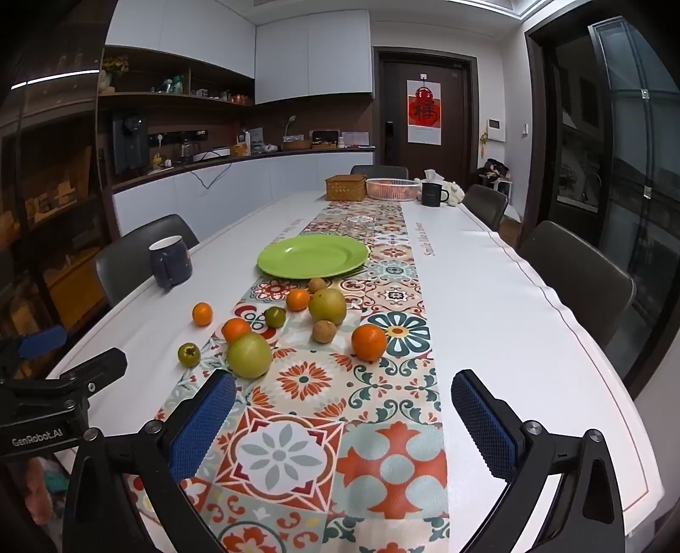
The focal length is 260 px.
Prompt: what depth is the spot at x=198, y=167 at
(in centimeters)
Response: 117.3

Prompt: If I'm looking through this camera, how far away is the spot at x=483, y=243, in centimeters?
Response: 62.8

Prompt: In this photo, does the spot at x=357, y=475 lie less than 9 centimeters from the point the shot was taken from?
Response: no

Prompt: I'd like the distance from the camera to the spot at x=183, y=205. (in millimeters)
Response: 1122

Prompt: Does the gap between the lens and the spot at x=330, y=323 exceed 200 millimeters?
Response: yes

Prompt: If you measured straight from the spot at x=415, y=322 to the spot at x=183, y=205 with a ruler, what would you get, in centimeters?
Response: 130.9

